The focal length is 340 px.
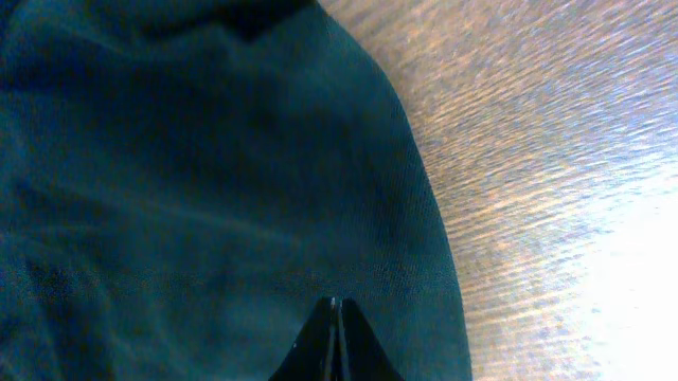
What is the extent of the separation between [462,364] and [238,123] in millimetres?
124

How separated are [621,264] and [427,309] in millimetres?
60

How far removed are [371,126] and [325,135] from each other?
1.7 cm

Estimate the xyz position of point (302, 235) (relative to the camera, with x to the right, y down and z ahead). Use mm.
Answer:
(-13, 18, 137)

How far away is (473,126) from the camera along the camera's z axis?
0.11 meters

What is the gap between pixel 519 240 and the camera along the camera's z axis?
0.11m

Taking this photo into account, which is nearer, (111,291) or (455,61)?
(455,61)

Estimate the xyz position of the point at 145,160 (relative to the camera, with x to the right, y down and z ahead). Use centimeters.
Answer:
(-8.8, -1.3, 15.9)

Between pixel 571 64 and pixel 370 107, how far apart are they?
0.06m

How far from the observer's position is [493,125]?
10.7 centimetres

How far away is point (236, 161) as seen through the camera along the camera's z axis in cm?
14.1

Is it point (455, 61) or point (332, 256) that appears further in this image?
point (332, 256)

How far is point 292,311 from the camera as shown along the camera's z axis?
5.69 inches

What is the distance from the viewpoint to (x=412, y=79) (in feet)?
0.37

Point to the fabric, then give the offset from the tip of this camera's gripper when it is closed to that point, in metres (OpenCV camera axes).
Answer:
(191, 191), offset (-0.064, -0.034, 0.057)

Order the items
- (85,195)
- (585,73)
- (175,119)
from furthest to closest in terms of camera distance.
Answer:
(85,195) > (175,119) > (585,73)

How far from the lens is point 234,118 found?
0.14 meters

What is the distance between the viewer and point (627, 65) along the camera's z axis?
0.09 meters
